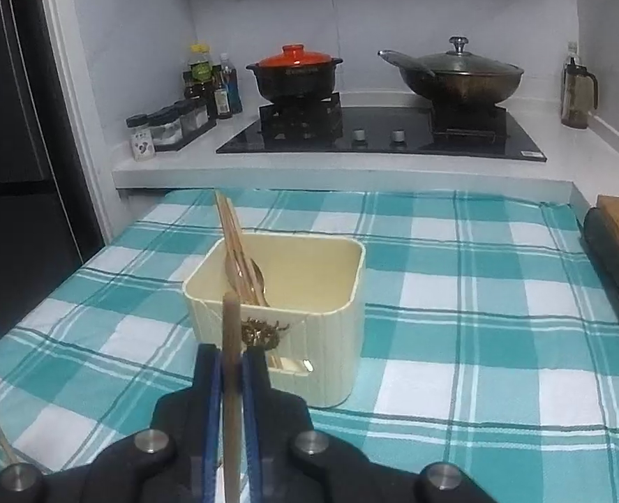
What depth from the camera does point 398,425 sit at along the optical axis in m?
0.385

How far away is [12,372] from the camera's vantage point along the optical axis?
0.448 m

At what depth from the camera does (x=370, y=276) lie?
60.2 cm

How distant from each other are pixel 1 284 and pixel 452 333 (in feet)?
5.014

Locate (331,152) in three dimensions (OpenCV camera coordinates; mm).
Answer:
(50, -212, 908)

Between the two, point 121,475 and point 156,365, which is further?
point 156,365

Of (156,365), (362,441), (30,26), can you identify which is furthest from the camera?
(30,26)

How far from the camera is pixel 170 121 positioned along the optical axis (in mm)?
1021

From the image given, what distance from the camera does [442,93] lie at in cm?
89.0

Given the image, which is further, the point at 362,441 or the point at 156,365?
the point at 156,365

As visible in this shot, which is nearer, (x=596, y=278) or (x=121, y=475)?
(x=121, y=475)

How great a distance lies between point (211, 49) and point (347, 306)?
1.249m

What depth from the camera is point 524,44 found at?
107.2 centimetres

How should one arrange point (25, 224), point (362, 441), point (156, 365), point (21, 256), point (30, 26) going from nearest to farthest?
point (362, 441) < point (156, 365) < point (30, 26) < point (25, 224) < point (21, 256)

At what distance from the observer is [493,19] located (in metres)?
1.061

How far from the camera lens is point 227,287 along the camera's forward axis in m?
0.457

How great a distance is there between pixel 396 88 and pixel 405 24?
0.689 ft

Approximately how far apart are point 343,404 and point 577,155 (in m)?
0.798

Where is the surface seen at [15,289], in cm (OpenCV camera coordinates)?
(-102.9, 14.2, 125.7)

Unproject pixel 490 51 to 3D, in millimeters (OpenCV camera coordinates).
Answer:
(575, -587, 1116)

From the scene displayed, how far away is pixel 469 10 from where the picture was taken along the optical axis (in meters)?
1.069

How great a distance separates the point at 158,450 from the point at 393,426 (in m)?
0.354

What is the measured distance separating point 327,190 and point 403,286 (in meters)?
0.331
